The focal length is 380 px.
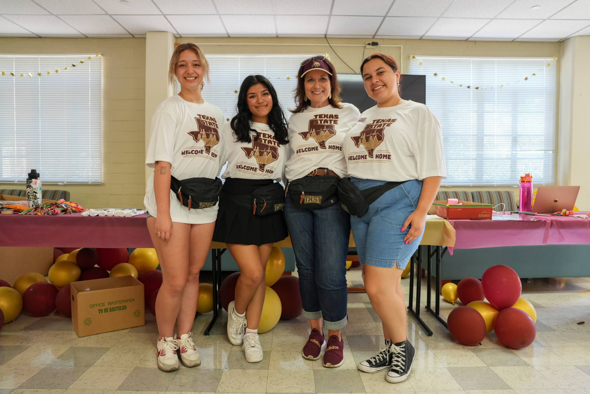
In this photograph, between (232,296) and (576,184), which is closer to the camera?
(232,296)

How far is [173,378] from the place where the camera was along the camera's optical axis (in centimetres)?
176

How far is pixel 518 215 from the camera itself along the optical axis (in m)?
2.51

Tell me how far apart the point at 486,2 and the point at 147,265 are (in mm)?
4267

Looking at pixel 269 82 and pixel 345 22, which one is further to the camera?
pixel 345 22

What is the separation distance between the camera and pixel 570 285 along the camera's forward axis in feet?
11.1

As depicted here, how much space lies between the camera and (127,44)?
504 cm

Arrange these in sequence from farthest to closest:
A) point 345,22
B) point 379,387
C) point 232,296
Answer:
1. point 345,22
2. point 232,296
3. point 379,387

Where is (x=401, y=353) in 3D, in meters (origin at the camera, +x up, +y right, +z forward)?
(-0.73, 0.50, 1.75)

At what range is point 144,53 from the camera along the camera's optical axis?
5047 millimetres

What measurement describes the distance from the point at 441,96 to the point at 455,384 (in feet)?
14.3

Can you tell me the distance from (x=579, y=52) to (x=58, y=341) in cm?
637

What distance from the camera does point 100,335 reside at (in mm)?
2242

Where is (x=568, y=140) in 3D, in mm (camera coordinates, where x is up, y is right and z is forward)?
(752, 3624, 4977)

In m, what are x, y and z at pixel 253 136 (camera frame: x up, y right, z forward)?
(0.30, -0.21, 1.89)

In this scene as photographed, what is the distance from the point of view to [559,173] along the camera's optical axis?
5.18 metres

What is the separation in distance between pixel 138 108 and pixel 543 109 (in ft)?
18.2

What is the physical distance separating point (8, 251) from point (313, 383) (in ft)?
8.89

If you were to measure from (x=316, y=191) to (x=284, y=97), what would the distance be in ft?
12.3

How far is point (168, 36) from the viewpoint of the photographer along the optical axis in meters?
4.82

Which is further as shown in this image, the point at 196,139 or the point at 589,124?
the point at 589,124

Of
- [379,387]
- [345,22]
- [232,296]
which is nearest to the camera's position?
[379,387]

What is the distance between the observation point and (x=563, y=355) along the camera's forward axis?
199 cm
